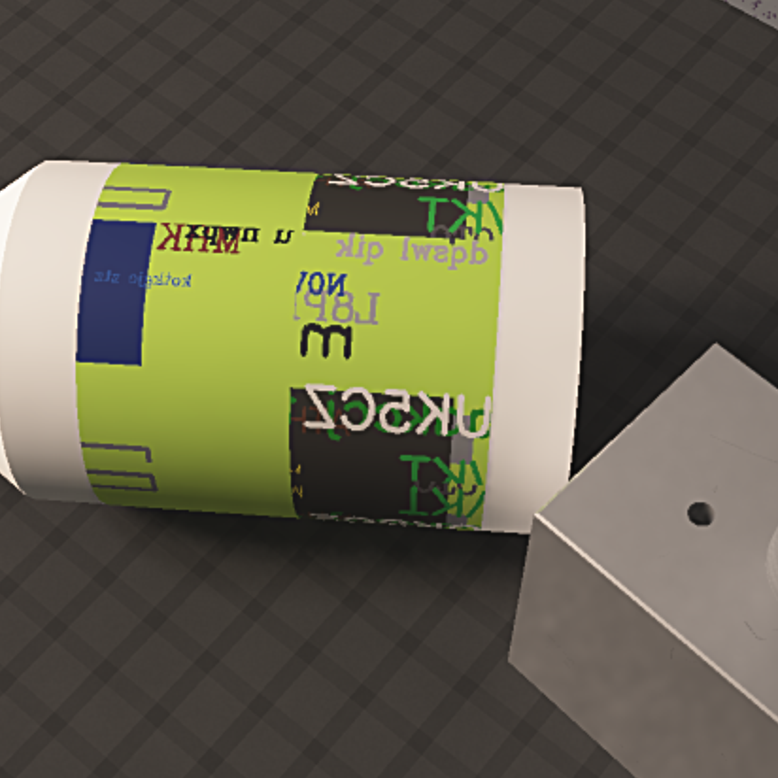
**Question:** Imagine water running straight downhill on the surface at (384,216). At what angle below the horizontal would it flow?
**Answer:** roughly 14 deg

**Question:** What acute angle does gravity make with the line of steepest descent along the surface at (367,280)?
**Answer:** roughly 80 deg

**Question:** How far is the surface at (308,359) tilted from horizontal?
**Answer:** roughly 37 deg

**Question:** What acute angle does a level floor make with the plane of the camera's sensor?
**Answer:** roughly 31 deg

